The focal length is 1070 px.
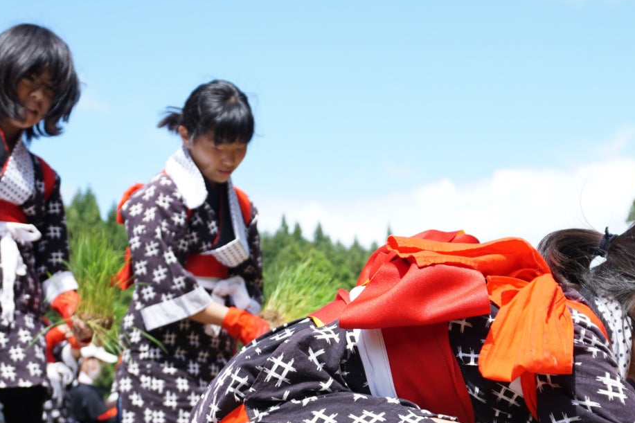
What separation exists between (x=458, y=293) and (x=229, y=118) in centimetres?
207

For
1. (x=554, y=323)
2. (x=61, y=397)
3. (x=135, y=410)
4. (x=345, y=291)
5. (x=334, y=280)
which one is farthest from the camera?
(x=61, y=397)

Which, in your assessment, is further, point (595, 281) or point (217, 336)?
point (217, 336)

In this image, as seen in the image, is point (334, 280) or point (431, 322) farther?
point (334, 280)

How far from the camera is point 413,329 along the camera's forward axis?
2.06 m

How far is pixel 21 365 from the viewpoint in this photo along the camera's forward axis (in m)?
3.27

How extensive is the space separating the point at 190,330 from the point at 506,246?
1.99 m

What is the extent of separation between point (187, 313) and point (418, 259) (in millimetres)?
1827

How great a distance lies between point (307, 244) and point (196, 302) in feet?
3.36

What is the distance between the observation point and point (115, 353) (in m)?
4.16

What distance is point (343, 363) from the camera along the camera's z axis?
2.10 metres

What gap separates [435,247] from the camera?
2.08 metres

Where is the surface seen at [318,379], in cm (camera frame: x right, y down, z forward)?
(0, 33, 206)

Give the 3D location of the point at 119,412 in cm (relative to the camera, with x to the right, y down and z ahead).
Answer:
(-69, 71, 377)

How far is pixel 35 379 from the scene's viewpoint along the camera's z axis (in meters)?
3.29

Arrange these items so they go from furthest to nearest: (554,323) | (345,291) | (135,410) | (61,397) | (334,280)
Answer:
(61,397) → (334,280) → (135,410) → (345,291) → (554,323)

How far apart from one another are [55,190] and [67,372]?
3.18 metres

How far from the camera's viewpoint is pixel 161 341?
12.3 feet

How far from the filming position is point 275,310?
4080mm

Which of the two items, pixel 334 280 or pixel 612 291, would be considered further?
pixel 334 280

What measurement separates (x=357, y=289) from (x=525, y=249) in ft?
1.15

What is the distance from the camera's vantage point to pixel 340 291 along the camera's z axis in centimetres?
223

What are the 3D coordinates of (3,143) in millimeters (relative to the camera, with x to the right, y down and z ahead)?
(-991, -210, 3494)
